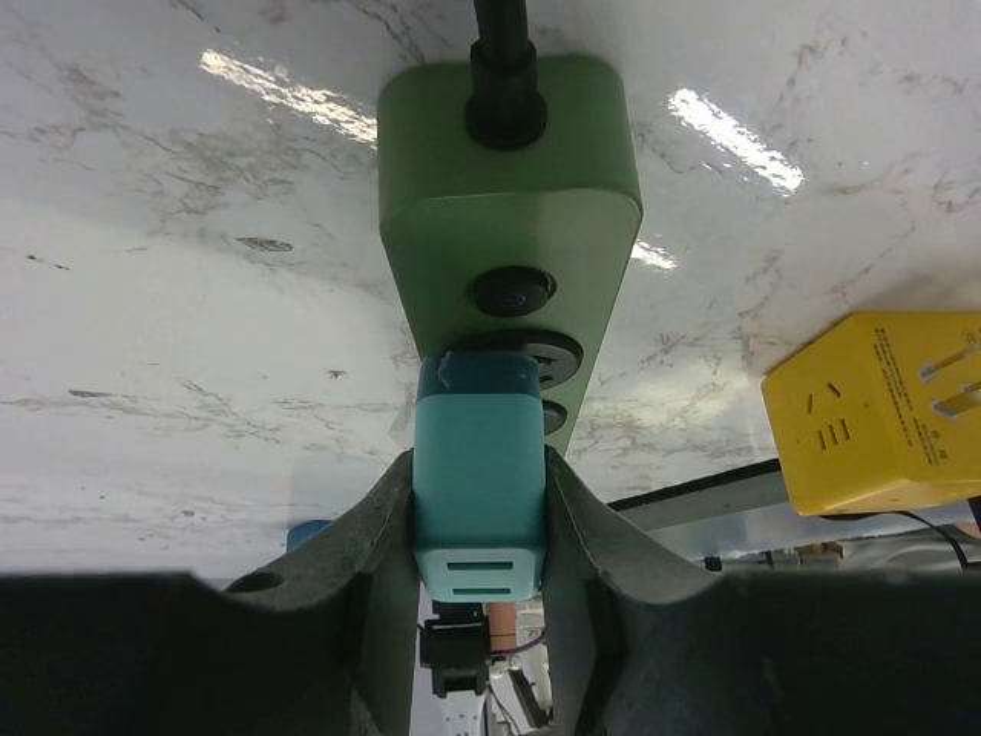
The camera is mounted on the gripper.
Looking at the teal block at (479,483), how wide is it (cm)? About 2.6 centimetres
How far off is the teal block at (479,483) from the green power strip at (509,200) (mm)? About 55 millimetres
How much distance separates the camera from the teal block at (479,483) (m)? About 0.119 metres
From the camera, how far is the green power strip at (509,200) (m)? About 0.094 metres
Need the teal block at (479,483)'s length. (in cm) About 5.6 centimetres
